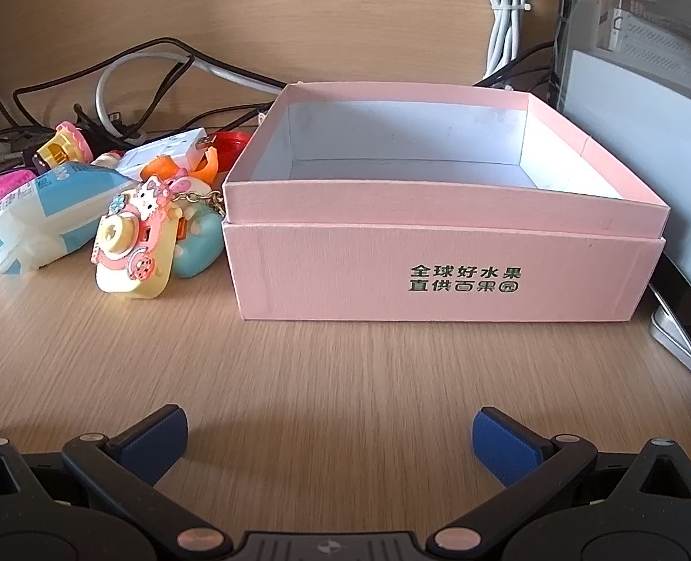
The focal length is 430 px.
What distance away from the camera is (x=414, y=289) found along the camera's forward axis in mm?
189

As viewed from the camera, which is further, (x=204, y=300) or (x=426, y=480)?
(x=204, y=300)

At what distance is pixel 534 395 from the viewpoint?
164mm

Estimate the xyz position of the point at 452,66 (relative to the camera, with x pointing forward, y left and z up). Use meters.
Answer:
(0.379, -0.105, 0.207)

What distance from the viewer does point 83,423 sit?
0.468 feet

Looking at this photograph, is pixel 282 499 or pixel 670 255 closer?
pixel 282 499

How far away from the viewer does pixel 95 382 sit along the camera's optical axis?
160 millimetres

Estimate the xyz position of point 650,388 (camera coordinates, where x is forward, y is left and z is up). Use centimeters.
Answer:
(16.5, -14.5, -4.8)

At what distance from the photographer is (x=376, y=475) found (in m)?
0.136

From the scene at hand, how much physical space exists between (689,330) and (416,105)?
0.247m

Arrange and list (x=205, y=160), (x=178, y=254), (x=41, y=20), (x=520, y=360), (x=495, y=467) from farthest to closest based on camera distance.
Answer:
(x=41, y=20)
(x=205, y=160)
(x=178, y=254)
(x=520, y=360)
(x=495, y=467)

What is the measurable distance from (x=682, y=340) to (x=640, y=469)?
156 millimetres

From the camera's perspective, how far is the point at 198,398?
158mm

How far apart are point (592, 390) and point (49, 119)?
0.574m

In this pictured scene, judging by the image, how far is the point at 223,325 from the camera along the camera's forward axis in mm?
191

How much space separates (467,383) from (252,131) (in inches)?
12.75

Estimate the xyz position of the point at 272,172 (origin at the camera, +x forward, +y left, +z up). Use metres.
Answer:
(0.239, 0.040, 0.061)

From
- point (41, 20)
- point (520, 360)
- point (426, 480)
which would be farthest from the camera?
point (41, 20)

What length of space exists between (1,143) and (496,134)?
54.5cm

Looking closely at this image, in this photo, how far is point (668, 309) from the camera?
17.6 cm

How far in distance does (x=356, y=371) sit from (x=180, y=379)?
0.234 feet

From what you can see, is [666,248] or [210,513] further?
[666,248]

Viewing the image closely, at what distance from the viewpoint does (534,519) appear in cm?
6.1
